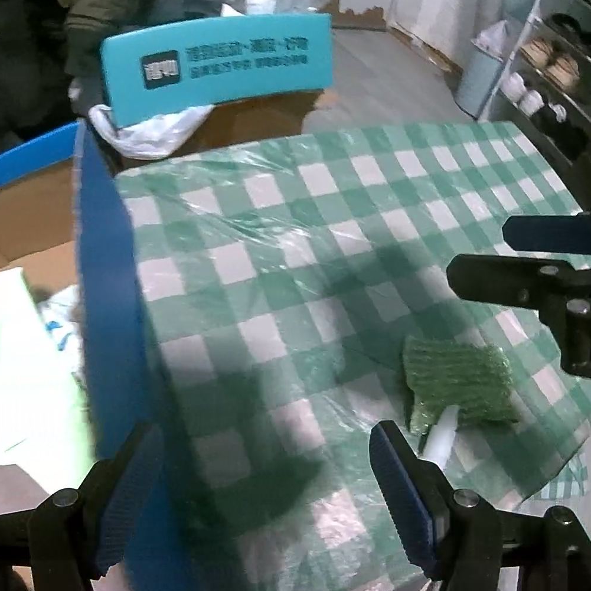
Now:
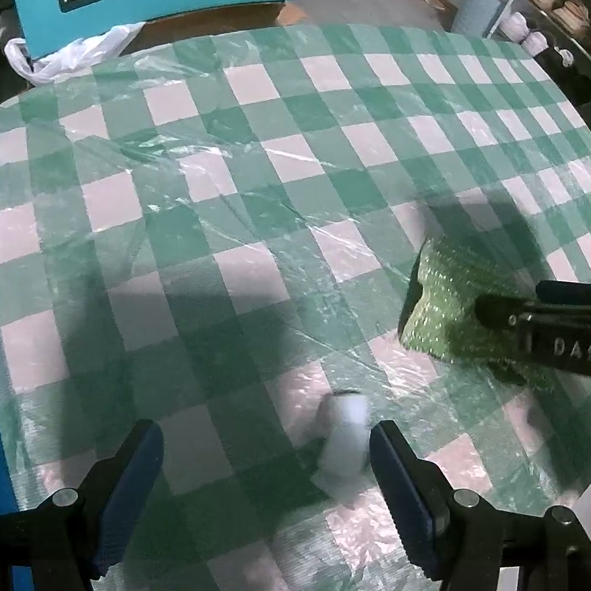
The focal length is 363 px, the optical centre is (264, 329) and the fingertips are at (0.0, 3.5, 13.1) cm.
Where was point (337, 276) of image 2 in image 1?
[384, 318]
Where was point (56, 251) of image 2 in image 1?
[197, 294]
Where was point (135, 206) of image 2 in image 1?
[250, 268]
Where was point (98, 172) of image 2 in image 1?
[219, 240]
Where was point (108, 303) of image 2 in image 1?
[241, 332]
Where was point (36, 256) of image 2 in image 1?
[183, 297]
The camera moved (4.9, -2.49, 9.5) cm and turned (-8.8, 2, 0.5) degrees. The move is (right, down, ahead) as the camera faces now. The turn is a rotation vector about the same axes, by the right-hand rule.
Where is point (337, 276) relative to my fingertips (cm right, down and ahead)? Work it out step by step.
Match in image 1: (384, 318)
Lens distortion: too large to triangulate
Estimated depth ≈ 18.9 cm
Right of the camera ≈ 3.9 cm
Down from the camera ≈ -2.9 cm
Offset = (right, down, depth) - fingertips = (3.9, -2.9, 18.9) - (0.0, 3.5, 13.1) = (3.9, -6.4, 5.8) cm
Between the fingers? no
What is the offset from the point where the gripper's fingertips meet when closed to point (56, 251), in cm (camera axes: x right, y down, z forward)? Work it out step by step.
Match in image 1: (197, 294)
Lens distortion: too large to triangulate
Estimated depth ≈ 16.3 cm
Right of the camera ≈ -10.8 cm
Down from the camera ≈ -4.1 cm
Offset = (right, down, depth) - fingertips = (-10.8, -4.1, 16.3) - (0.0, 3.5, 13.1) = (-10.8, -7.6, 3.2) cm
Between the fingers? no
